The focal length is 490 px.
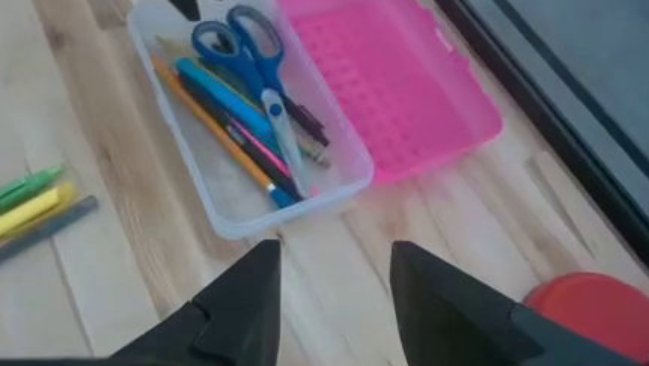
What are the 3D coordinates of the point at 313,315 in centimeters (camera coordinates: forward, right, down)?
(34.8, -0.8, 9.4)

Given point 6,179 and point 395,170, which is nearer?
point 6,179

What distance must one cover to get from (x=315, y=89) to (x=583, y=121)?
182.5 cm

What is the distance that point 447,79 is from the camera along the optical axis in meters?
0.473

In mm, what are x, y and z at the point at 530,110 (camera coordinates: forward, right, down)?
(509, 208, -73)

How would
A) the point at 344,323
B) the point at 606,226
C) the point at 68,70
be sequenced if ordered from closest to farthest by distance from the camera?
the point at 344,323 < the point at 68,70 < the point at 606,226

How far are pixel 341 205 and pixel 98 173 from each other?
7.39 inches

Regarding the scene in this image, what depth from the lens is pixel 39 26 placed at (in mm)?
393

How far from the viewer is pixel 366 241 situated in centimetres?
38.8

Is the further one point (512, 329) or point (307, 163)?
point (307, 163)

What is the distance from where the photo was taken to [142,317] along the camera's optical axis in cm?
31.2

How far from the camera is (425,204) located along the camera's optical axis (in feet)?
1.388

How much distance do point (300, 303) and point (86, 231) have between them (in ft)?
0.516

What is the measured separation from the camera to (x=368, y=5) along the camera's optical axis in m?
0.514

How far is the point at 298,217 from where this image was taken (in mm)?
381

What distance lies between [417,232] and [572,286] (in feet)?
0.419

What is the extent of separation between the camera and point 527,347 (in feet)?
0.207

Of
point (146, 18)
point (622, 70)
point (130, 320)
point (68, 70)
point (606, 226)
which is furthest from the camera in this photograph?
point (622, 70)

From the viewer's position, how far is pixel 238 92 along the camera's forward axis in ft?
1.334

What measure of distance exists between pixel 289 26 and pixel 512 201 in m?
0.254

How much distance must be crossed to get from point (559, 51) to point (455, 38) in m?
1.817

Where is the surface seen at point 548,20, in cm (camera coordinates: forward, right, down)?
(218.6, 97.6, -71.2)

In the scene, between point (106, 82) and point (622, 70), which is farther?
point (622, 70)
